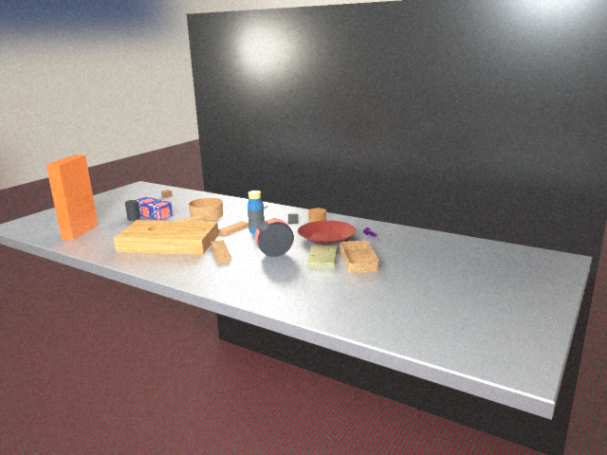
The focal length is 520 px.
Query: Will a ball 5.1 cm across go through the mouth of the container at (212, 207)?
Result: Yep.
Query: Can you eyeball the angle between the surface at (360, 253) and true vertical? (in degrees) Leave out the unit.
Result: 89
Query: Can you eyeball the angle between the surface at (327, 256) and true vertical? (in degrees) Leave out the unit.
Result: 88
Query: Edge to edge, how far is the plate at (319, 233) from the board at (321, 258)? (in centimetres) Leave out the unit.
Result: 1.0
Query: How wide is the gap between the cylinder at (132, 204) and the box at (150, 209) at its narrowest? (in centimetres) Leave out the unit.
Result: 1.0
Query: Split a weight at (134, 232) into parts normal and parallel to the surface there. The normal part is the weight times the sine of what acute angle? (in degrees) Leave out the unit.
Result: 90
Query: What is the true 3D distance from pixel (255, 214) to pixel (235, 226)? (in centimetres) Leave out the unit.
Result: 7.5
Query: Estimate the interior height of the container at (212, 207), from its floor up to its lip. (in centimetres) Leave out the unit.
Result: 3.4
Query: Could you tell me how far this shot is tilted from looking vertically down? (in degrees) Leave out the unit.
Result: 70
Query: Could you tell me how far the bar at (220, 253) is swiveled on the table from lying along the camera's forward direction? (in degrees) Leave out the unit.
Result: 17
